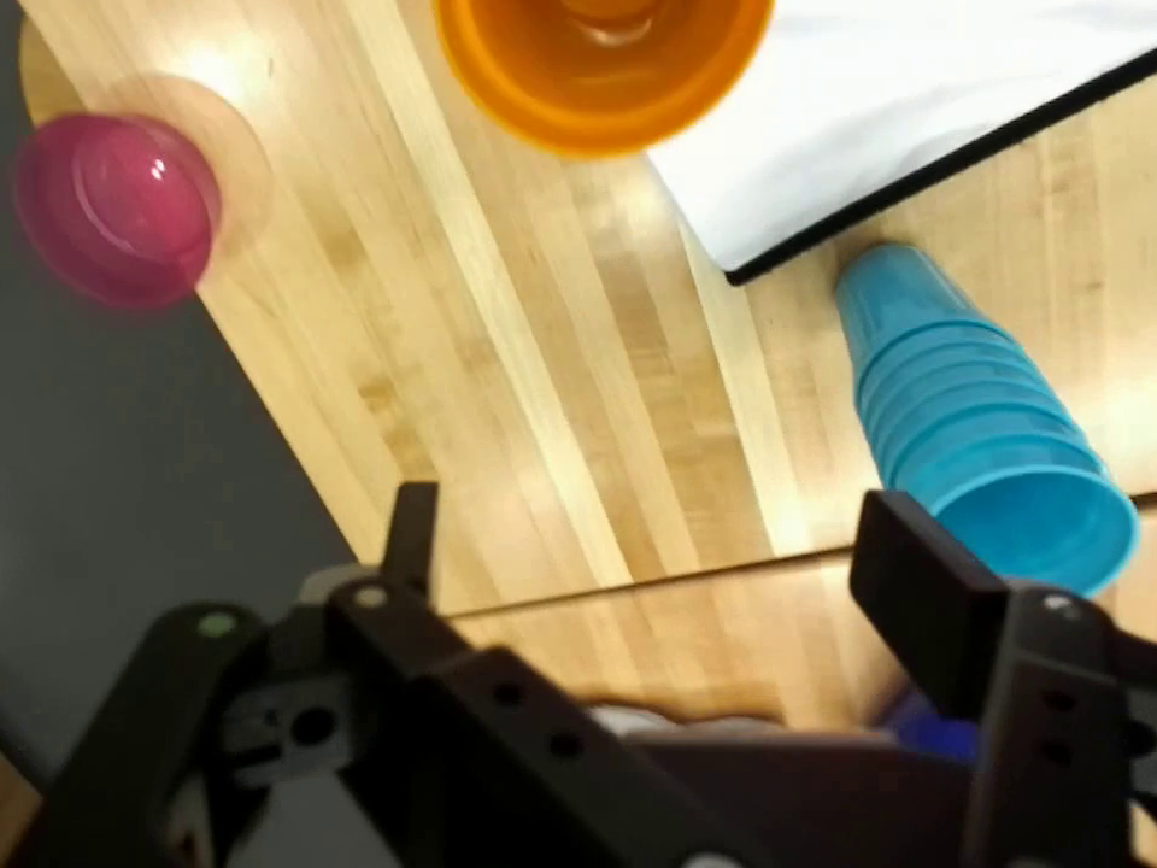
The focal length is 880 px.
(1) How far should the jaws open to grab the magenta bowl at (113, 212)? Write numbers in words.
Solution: one hundred fourteen millimetres
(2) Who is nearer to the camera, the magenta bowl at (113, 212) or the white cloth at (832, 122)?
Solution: the white cloth
